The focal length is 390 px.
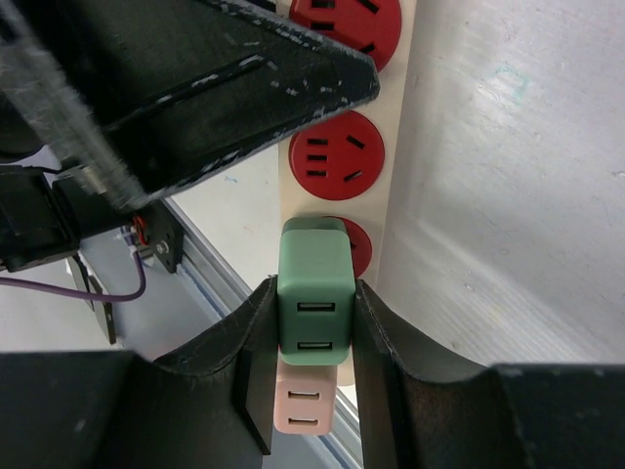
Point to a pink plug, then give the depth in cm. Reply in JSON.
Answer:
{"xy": [305, 410], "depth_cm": 15.7}

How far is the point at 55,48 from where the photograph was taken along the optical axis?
9.3cm

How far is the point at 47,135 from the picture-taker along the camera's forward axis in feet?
0.34

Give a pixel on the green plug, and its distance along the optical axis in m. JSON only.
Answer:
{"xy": [314, 274], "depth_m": 0.126}

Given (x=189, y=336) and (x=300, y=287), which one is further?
(x=189, y=336)

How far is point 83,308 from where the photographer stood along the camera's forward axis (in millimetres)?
904

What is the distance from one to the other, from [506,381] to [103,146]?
4.21 inches

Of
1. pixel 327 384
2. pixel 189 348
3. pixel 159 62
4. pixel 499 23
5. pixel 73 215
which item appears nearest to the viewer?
pixel 189 348

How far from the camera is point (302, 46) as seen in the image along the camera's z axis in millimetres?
109

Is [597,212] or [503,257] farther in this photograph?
[503,257]

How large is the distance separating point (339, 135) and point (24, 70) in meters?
0.09

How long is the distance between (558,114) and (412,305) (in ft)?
0.36

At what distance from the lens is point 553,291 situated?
14.8 cm

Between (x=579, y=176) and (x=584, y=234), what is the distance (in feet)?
0.07

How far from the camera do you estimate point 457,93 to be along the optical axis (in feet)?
0.48

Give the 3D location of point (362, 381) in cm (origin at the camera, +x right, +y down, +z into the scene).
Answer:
(1.1, 3.6, 9.9)

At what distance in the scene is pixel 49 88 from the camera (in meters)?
0.09

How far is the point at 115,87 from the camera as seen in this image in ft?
0.35

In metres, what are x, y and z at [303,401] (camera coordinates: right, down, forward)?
(-0.007, 0.065, 0.154)
